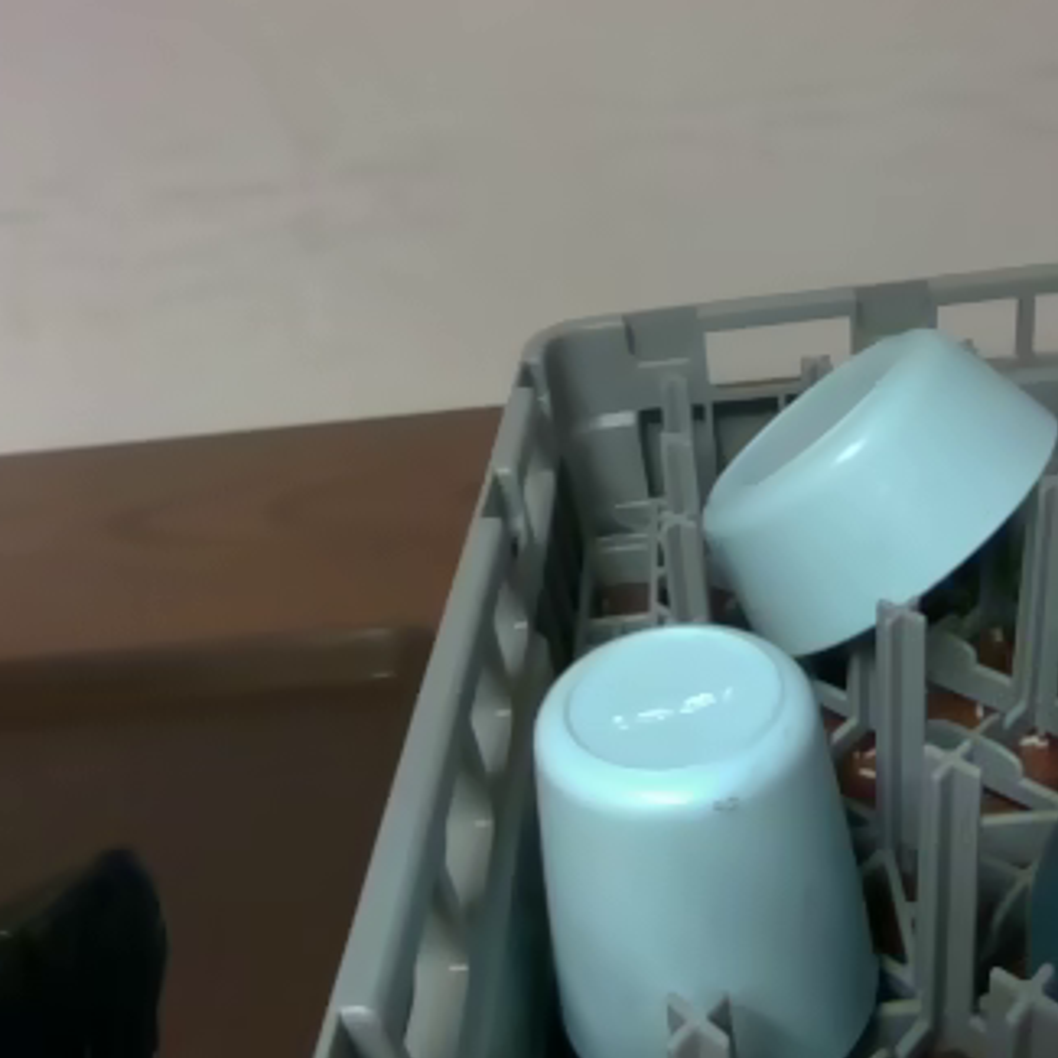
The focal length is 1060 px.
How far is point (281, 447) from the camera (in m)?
0.61
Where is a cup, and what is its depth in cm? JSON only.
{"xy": [701, 857], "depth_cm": 19.5}
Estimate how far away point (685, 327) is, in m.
0.43
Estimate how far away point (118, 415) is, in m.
0.64
